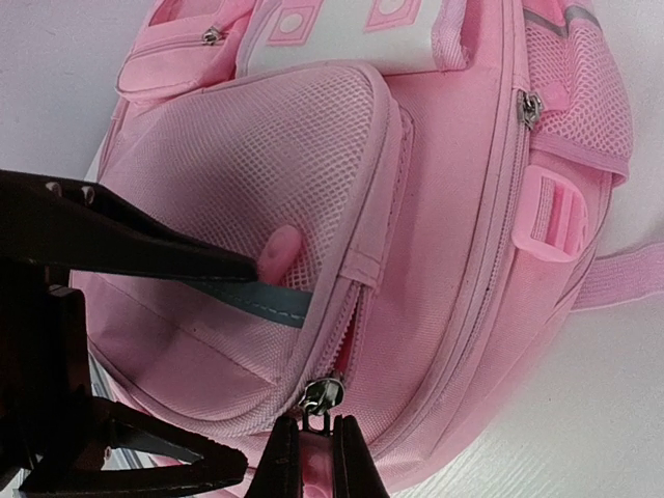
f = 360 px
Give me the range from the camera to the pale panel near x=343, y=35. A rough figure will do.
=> about 14 cm
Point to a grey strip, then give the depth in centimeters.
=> x=275, y=303, 10 cm
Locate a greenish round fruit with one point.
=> not in the image
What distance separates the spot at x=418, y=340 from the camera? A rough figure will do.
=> about 12 cm
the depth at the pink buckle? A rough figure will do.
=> about 12 cm
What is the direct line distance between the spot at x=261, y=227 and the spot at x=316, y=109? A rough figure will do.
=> about 5 cm
